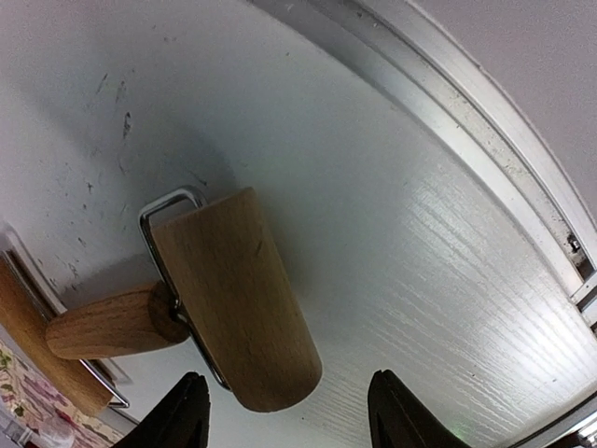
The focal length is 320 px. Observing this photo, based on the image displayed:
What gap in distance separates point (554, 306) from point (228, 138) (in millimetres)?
138

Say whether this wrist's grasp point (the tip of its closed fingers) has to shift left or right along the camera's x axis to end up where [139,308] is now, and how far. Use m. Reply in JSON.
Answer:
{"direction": "left", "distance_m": 0.051}

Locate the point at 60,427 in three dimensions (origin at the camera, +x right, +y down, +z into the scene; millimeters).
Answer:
(-227, 199, 214)

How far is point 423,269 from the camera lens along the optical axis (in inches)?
3.89

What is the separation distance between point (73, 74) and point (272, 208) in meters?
0.09

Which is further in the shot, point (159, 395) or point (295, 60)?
point (159, 395)

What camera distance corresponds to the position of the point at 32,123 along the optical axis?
96mm

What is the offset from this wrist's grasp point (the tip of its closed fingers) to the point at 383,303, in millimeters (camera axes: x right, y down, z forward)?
(30, -23, 13)

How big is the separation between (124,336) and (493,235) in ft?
0.42

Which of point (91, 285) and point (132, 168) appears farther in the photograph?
point (91, 285)

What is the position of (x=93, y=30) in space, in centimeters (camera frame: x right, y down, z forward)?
(-6.5, -6.3, 7.8)

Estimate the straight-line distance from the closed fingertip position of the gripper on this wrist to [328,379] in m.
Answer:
0.04

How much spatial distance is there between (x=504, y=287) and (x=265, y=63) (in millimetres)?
108

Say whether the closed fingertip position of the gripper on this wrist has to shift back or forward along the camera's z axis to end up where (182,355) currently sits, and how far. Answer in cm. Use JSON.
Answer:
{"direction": "forward", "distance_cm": 4.4}

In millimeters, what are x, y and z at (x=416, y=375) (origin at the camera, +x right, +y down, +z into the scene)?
(54, 66, 122)

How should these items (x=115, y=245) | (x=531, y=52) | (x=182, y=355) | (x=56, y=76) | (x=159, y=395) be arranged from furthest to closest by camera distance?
1. (x=159, y=395)
2. (x=182, y=355)
3. (x=115, y=245)
4. (x=56, y=76)
5. (x=531, y=52)

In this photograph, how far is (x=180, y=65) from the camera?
8.2 centimetres

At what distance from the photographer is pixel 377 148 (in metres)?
0.09

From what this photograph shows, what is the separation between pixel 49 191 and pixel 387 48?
13.6cm

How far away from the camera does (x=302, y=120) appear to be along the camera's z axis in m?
0.08

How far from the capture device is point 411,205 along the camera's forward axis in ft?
0.30

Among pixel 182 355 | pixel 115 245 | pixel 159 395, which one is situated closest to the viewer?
pixel 115 245

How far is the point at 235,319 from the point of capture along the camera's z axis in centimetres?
7.6

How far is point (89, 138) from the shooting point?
9.6cm

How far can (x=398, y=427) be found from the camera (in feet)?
0.22

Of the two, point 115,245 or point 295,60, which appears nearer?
point 295,60

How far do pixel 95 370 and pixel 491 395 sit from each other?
20.9cm
